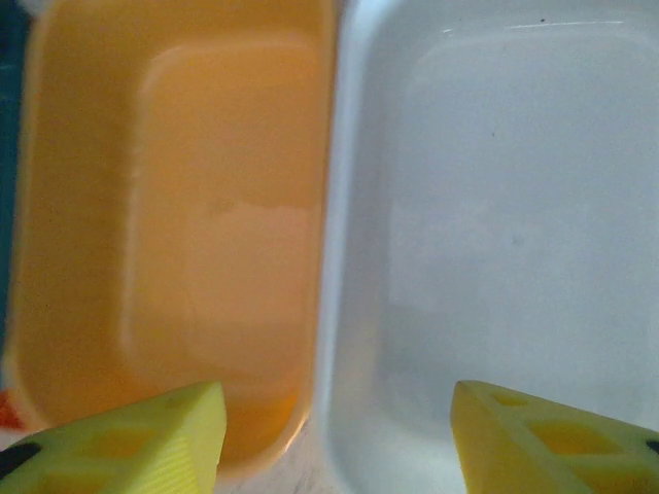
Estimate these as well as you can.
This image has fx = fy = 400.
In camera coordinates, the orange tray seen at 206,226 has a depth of 24 centimetres.
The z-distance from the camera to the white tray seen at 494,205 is 20 centimetres.
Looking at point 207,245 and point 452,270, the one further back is point 207,245.
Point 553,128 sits 20 centimetres from the camera.
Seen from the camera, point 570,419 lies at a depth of 7 centimetres.
